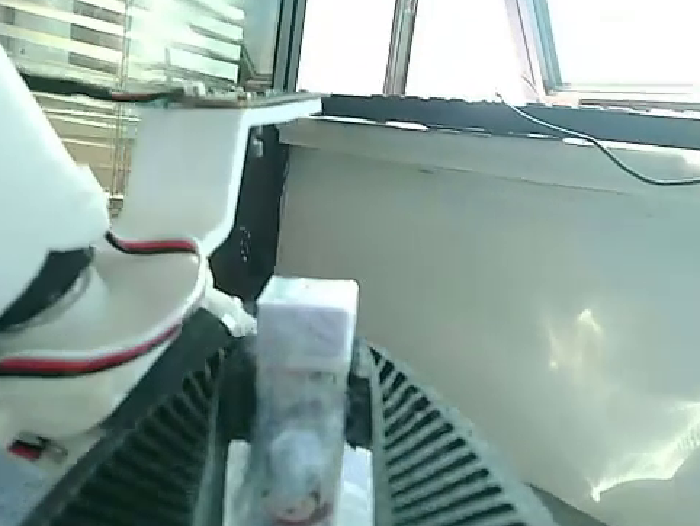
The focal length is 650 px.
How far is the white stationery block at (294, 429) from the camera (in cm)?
11.4
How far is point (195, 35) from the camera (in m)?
0.70
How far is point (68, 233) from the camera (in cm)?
13.3
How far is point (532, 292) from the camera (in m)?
0.52
